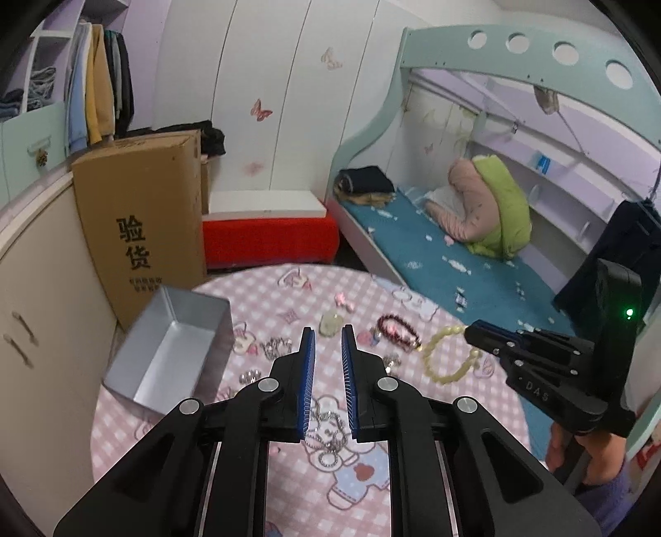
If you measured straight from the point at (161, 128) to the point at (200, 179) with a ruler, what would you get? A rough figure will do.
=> Roughly 47 centimeters in a straight line.
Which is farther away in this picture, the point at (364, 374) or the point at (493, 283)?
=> Farther: the point at (493, 283)
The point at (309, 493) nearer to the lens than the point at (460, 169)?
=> Yes.
